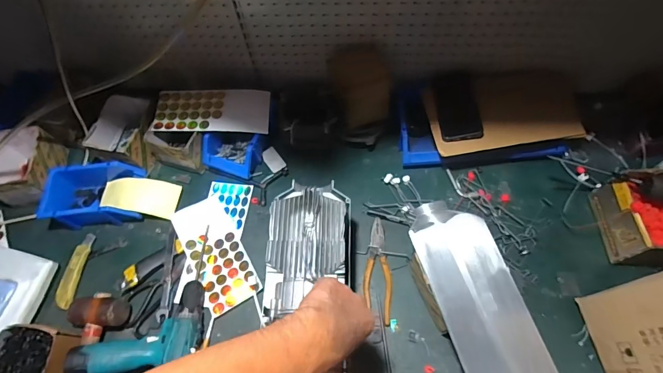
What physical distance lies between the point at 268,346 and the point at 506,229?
0.593m

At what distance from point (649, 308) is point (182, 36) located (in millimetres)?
951

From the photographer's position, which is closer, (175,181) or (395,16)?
(395,16)

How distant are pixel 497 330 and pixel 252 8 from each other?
0.710 metres

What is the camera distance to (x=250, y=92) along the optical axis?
817 millimetres

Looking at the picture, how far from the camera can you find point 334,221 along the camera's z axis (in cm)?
58.1

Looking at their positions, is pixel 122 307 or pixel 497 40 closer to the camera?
pixel 122 307

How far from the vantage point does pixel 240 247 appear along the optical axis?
74.7cm

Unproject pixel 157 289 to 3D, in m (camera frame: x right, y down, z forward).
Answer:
(-0.339, 0.201, 0.721)

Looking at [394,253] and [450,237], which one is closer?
[450,237]

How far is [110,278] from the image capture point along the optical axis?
2.399ft

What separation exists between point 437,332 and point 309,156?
441 millimetres

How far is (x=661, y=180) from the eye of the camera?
0.645 meters

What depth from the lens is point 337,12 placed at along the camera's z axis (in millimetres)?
728

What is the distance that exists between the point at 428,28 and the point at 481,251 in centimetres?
45.4

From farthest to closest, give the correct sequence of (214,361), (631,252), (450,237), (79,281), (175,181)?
(175,181) > (79,281) > (631,252) > (450,237) > (214,361)

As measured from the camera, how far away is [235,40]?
2.620 ft

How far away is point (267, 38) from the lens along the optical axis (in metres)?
0.790

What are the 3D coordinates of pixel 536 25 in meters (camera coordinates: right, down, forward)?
(0.403, -0.318, 0.728)

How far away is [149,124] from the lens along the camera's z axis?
79.4 centimetres

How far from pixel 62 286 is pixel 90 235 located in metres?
0.107

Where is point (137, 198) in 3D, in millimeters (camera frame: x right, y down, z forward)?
(-417, 26, 794)

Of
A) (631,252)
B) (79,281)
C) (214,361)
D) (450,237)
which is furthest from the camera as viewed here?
(79,281)
